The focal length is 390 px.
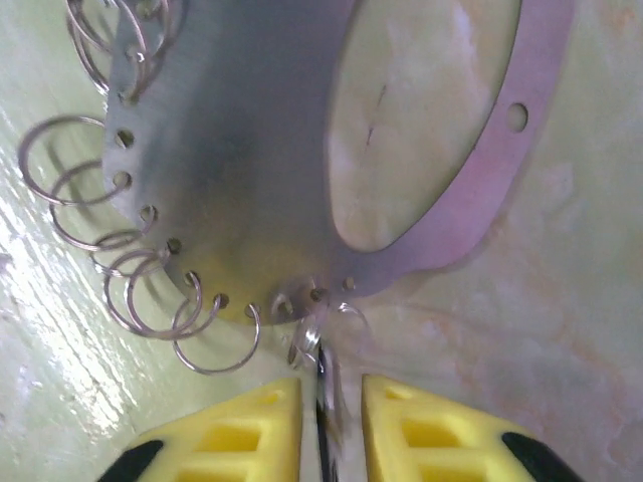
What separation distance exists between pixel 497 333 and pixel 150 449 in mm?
115

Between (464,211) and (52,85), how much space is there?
117 millimetres

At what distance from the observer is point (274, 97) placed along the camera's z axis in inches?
4.10

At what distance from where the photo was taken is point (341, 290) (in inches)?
4.64

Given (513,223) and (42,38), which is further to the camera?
(513,223)

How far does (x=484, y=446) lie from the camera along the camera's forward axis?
6.1cm

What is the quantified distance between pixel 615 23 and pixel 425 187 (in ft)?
0.281

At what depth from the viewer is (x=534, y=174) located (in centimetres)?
12.9

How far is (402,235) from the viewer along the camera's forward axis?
0.394 ft

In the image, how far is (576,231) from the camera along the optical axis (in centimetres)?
13.7

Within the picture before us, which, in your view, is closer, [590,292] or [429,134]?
[429,134]

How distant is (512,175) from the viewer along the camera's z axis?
127 mm

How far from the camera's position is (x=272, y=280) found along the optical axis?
0.112m

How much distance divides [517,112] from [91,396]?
0.151 meters

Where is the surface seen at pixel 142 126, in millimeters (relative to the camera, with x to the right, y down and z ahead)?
(-46, -29, 97)

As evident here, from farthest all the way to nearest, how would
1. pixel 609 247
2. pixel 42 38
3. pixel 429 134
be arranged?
pixel 609 247, pixel 429 134, pixel 42 38

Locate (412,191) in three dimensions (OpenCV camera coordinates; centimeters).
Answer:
(2.7, -1.5, 11.9)

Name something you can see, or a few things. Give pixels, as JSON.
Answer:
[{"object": "keyring", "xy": [130, 180]}]
